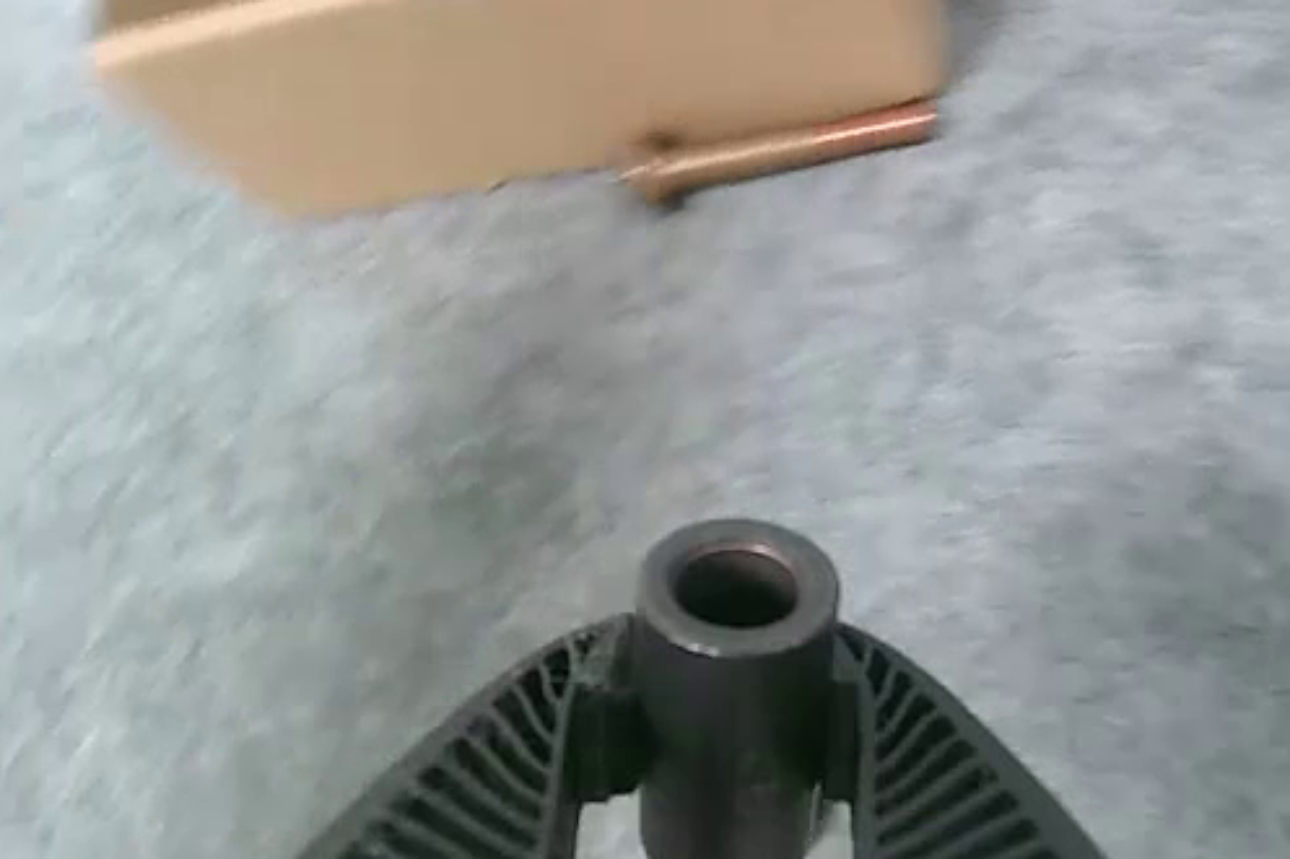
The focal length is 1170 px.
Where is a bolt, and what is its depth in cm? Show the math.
Pixel: (785, 151)
Opposite edges: (621, 178), (929, 134)
Apparent size = √((929 − 621)² + (178 − 134)²) = 311 px
Real size ≈ 7.3 cm
Depth = focal length × real size ÷ apparent size = 1170 × 7.3 ÷ 311 = 27.5 cm
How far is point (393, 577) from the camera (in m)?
0.267
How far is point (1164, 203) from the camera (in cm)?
24.9
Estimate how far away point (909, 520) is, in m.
0.238
